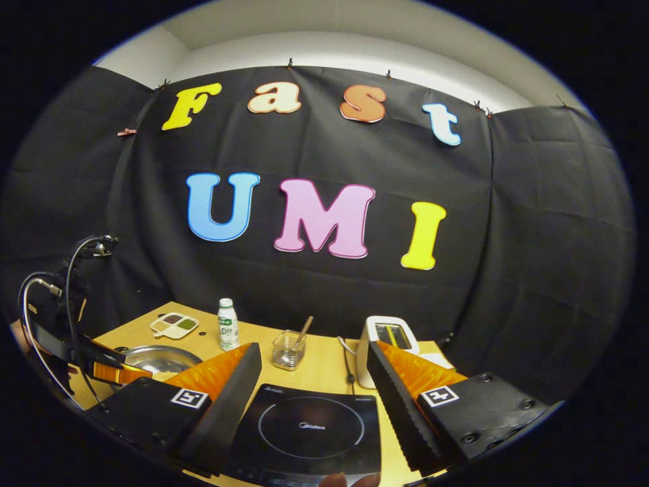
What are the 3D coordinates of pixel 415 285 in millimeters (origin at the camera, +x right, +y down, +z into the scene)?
(400, 207, 876)

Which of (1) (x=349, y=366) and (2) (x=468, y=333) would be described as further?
(2) (x=468, y=333)

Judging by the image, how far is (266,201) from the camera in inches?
33.00

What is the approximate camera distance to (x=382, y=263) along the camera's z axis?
34.07 inches

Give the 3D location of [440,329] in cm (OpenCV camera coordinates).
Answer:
(59.0, 48.4, 90.0)

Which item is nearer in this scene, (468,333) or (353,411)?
(353,411)

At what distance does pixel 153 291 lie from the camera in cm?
78.2

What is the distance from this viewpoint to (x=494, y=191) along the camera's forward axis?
32.13 inches

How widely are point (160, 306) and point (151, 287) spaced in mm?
119

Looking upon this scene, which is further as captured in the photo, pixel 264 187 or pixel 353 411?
pixel 264 187

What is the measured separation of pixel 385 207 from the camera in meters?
0.848

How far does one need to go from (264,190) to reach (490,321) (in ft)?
3.982

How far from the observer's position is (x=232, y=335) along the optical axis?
56.2cm

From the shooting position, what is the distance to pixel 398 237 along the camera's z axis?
85.8 cm

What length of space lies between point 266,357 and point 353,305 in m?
0.445

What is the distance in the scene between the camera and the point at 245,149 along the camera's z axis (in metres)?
0.813

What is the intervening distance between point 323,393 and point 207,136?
1.146 m

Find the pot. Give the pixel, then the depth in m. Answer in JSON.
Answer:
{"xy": [161, 358], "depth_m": 0.350}

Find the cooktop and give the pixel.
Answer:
(309, 426)
